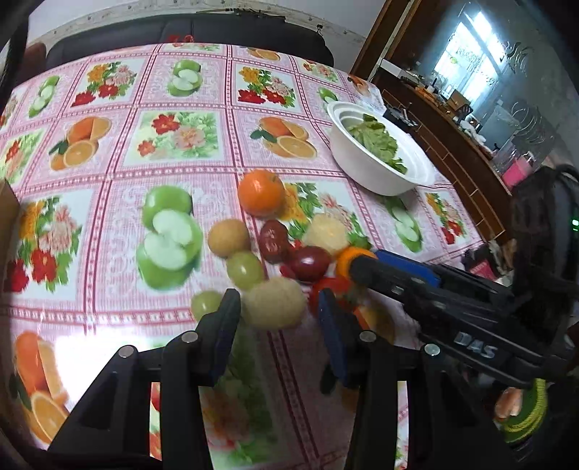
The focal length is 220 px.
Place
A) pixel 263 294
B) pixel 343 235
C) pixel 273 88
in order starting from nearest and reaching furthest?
1. pixel 263 294
2. pixel 343 235
3. pixel 273 88

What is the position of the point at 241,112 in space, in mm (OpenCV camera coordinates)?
(-47, -159, 251)

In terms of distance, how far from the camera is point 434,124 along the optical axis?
712mm

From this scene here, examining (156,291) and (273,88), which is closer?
(156,291)

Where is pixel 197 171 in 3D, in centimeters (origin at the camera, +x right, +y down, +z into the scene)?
(-7.2, -5.8, 18.3)

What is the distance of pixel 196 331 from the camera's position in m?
0.080

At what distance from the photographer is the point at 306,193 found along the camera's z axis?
0.684ft

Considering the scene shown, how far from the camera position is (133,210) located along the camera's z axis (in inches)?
5.77

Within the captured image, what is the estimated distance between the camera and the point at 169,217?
154 mm

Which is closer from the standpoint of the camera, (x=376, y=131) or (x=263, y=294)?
(x=263, y=294)

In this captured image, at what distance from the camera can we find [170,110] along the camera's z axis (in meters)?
0.215

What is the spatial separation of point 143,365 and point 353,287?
0.142m

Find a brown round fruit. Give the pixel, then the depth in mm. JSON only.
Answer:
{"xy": [228, 236], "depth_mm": 139}

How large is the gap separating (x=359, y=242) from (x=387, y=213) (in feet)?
0.233

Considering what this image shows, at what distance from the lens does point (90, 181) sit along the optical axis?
0.143m

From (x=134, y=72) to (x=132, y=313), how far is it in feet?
1.047

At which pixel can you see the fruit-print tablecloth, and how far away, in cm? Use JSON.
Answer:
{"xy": [119, 231], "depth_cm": 13.5}

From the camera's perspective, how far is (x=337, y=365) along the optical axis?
0.072 metres

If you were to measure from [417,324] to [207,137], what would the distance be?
280 mm
